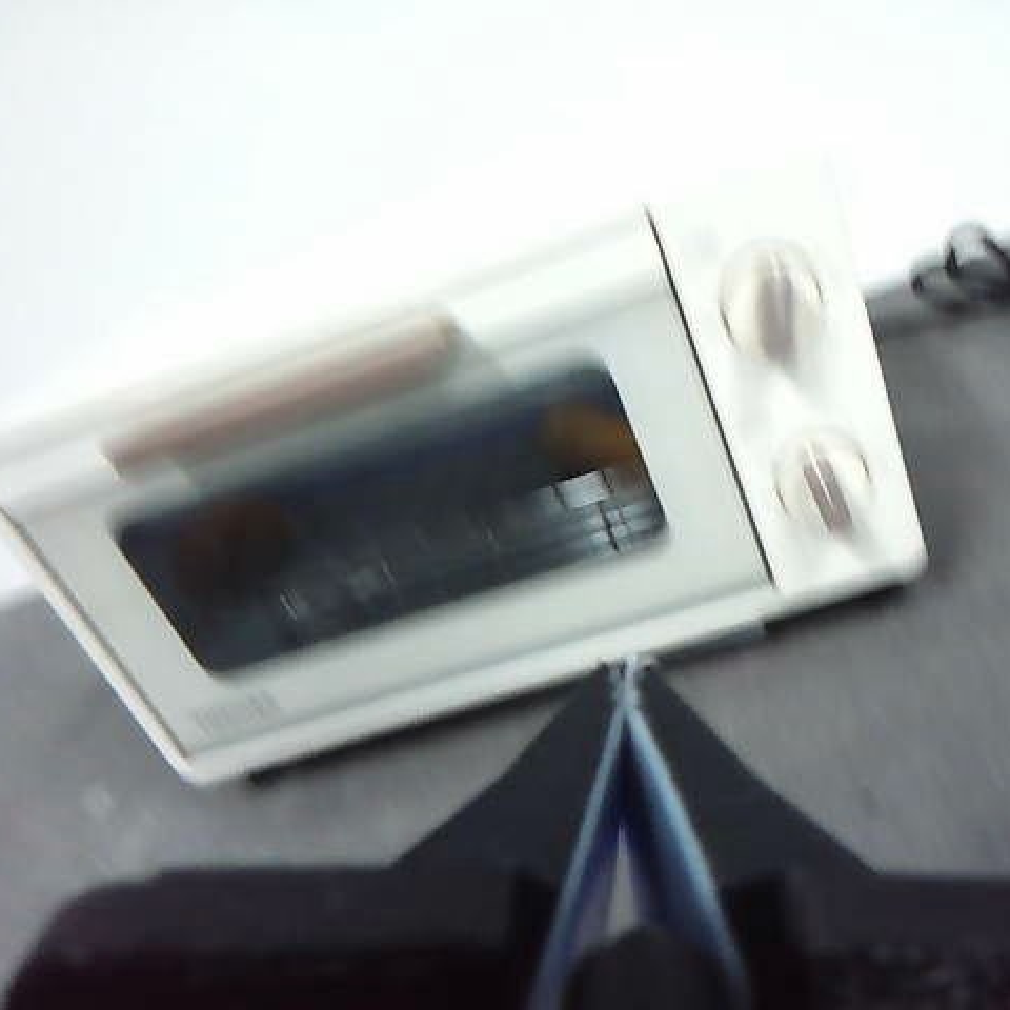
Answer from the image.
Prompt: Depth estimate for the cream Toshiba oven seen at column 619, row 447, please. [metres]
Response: around 0.38m

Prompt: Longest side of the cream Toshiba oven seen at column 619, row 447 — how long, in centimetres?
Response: around 36cm

